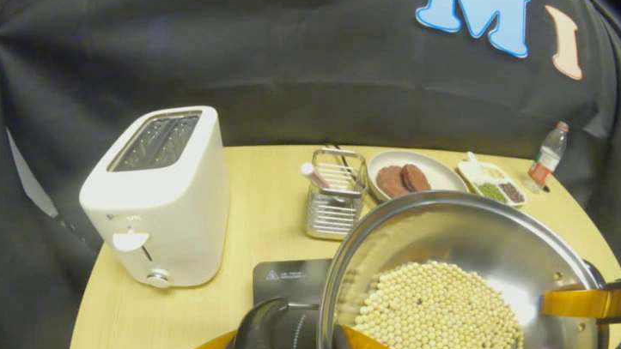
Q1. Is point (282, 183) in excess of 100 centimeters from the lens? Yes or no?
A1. no

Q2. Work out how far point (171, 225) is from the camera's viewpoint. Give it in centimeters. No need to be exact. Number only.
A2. 21

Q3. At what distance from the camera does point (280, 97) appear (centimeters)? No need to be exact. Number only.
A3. 51

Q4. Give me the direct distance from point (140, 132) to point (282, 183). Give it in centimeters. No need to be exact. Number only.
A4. 26

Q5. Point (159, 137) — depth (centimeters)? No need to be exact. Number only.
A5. 27

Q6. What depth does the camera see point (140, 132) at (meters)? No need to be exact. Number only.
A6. 0.28

